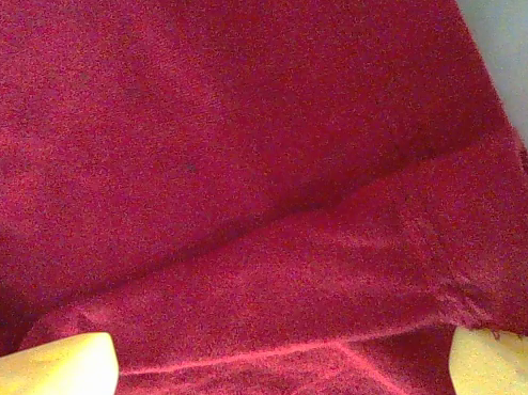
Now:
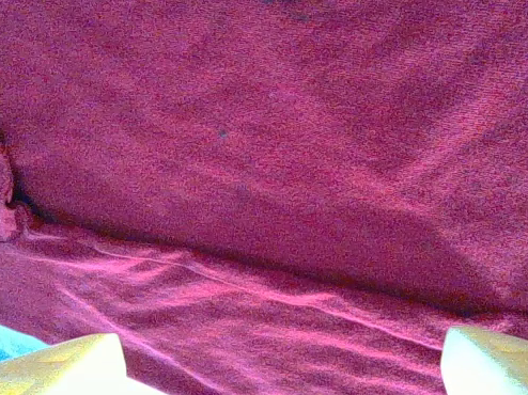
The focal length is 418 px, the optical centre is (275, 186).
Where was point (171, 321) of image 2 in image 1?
out of view
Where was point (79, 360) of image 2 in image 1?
on the gripper
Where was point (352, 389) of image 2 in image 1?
out of view
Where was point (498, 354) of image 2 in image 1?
on the gripper
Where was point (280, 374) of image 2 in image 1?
out of view
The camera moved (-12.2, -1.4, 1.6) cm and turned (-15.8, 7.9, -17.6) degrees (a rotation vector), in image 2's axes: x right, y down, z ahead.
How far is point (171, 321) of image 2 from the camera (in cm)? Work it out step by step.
Match in image 1: out of view, so can't triangulate
Estimated depth ~ 24.4 cm
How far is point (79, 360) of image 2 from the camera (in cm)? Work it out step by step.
Match in image 1: it moves with the camera, so can't triangulate
Estimated depth ~ 7.7 cm
